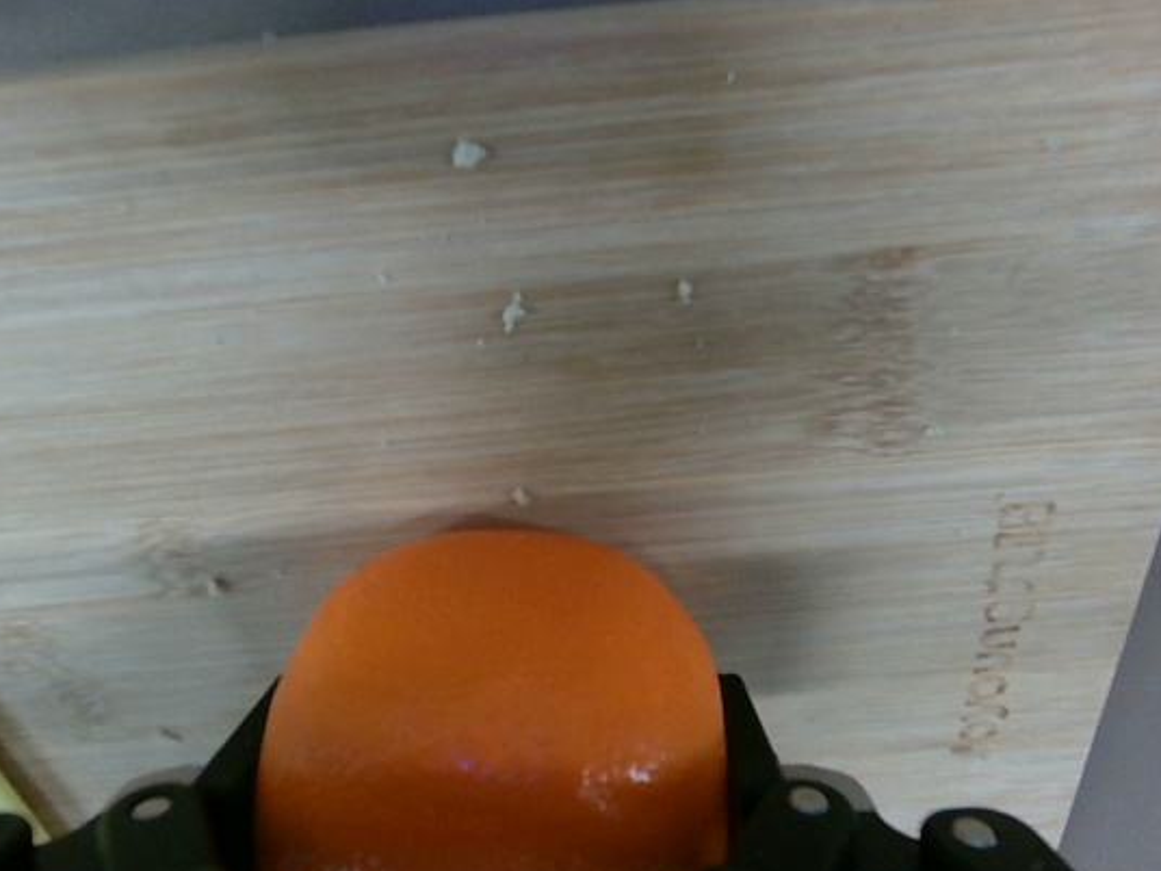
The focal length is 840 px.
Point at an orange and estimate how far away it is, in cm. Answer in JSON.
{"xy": [494, 724], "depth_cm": 10.9}
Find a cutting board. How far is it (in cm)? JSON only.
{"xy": [869, 265], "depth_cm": 12.5}
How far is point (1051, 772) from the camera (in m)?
0.183
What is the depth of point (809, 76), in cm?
11.2
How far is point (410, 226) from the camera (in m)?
0.121
